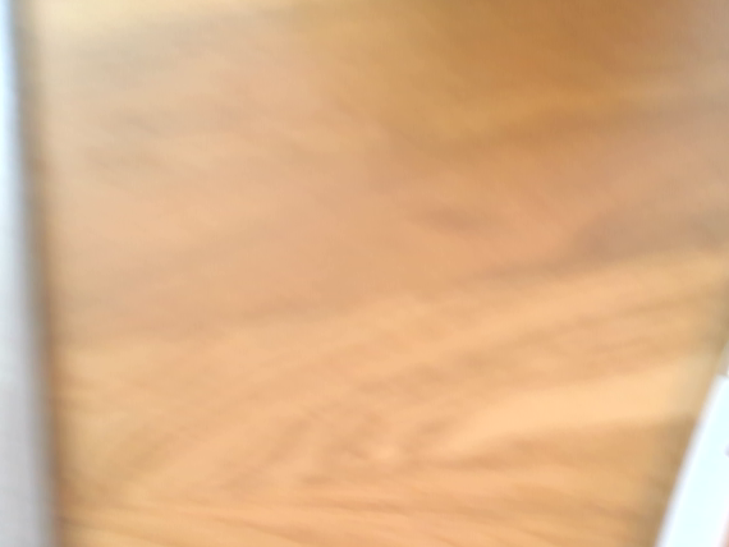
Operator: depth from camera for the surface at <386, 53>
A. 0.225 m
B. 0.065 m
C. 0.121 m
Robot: A
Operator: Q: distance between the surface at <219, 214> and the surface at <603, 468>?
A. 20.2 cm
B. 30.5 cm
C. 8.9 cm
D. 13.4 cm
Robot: D
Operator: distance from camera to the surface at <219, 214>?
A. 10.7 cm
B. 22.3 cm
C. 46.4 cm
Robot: B
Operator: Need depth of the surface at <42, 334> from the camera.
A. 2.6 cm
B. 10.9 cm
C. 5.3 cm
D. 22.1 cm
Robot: D
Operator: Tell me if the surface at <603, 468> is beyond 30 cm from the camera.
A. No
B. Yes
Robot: A
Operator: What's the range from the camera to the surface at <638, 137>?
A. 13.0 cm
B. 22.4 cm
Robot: B
